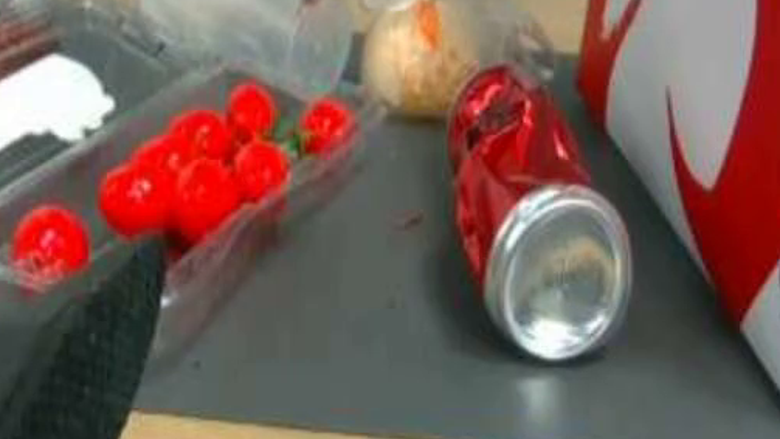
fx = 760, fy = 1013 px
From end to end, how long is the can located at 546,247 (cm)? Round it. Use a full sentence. The estimate for the length of the can located at 546,247 is 13 cm.
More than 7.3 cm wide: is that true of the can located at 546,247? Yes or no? no
